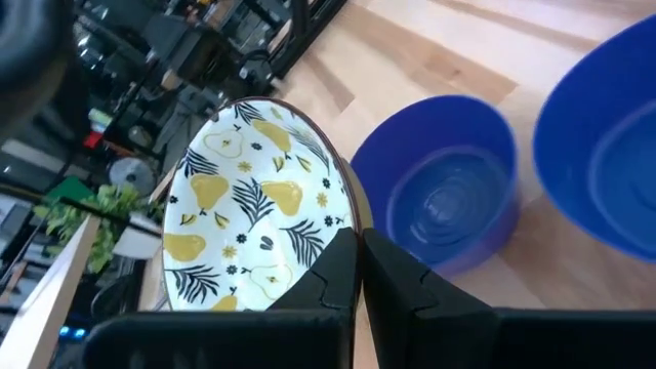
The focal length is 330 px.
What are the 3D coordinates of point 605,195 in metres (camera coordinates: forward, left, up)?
(0.171, -0.143, -0.004)

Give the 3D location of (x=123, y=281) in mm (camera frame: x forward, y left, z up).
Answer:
(592, 372, -168)

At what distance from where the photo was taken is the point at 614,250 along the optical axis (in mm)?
160

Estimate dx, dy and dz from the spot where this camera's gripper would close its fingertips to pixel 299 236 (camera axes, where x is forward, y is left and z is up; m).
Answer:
(0.062, 0.026, -0.006)

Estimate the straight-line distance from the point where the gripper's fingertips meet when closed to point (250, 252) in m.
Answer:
0.098

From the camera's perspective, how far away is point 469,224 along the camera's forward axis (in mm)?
216

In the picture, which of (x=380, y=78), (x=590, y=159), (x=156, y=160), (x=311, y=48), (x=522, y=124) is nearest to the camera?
(x=590, y=159)

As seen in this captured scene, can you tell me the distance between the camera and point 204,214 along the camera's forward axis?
194 mm

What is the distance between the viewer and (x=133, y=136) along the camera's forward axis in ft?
13.514

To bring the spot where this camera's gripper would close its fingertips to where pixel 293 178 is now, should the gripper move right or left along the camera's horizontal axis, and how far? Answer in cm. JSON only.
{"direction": "left", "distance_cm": 2.9}

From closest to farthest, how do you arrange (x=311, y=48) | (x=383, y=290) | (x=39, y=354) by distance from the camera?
1. (x=383, y=290)
2. (x=39, y=354)
3. (x=311, y=48)

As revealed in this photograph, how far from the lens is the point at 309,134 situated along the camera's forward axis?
0.153 metres

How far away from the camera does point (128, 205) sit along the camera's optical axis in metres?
0.594

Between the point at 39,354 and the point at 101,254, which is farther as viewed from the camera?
the point at 101,254

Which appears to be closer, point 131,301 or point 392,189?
point 392,189

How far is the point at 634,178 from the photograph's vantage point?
0.167 m

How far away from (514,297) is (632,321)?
0.168m

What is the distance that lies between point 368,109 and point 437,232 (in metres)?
0.172

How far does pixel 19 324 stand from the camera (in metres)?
0.363

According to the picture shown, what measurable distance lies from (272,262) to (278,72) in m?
0.445

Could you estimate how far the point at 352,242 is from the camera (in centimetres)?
9.3

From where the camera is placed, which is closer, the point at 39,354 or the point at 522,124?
the point at 522,124

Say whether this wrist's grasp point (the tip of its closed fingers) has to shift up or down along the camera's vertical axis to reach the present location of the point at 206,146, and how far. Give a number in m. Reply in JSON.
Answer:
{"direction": "up", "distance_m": 0.043}

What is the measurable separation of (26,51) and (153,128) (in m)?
4.635

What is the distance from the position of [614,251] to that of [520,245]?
1.67 inches

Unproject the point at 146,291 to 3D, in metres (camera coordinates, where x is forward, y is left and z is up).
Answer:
(0.565, 0.316, -0.178)

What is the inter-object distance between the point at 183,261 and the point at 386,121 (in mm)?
163
